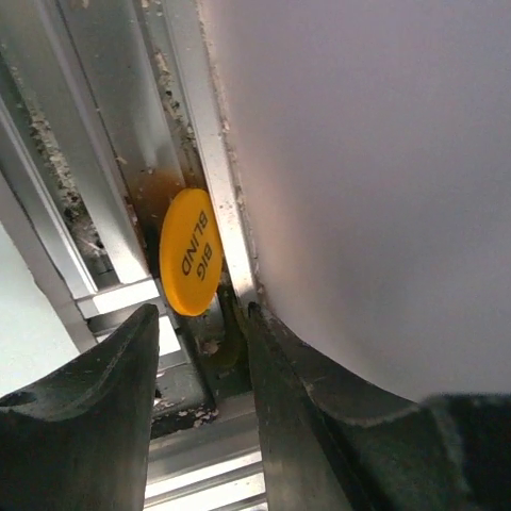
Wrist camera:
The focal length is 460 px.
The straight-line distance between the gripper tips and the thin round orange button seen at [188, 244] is three centimetres.
